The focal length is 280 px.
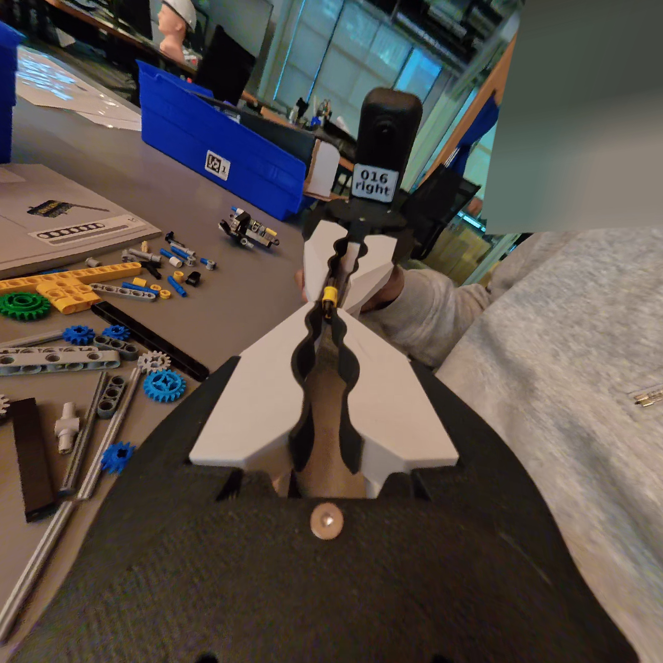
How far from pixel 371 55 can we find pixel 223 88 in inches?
182.18

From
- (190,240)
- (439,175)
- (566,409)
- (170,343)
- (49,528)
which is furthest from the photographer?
(439,175)

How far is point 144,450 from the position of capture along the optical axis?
6.6 cm

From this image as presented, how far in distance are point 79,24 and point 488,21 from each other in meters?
4.649

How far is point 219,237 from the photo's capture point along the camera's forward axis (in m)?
0.347

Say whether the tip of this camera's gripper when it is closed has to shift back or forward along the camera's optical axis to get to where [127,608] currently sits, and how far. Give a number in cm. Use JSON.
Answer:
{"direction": "back", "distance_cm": 11.2}

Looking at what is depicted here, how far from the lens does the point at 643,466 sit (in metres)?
0.126

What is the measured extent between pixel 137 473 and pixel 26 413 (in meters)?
0.112

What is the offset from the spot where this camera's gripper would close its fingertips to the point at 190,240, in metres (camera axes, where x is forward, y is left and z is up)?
(0.158, 0.157, 0.088)

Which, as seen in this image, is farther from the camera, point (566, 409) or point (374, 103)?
point (374, 103)

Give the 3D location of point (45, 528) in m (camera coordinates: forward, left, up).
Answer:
(0.106, 0.109, -0.075)

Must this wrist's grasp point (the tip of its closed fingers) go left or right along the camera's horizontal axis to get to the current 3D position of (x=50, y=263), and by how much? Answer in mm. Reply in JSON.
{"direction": "left", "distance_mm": 194}

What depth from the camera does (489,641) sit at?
38 millimetres

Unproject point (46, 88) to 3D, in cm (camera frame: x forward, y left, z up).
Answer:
(43.4, 44.5, 38.0)

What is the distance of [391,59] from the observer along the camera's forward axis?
499.1cm

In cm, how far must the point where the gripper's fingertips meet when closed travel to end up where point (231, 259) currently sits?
21.5

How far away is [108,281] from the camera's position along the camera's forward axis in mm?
210

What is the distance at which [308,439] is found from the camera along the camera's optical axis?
0.232 ft

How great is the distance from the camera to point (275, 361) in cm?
9.4

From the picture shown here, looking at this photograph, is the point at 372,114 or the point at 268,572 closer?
the point at 268,572

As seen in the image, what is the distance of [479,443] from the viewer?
0.068 metres

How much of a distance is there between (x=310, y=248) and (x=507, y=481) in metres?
0.169

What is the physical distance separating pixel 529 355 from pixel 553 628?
20.1 centimetres

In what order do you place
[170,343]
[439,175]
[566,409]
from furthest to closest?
[439,175] → [170,343] → [566,409]

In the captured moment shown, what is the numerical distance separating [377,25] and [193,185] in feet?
21.909

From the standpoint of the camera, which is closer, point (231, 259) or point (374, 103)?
point (374, 103)

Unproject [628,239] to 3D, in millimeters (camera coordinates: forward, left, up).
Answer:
(198, -211, 65)
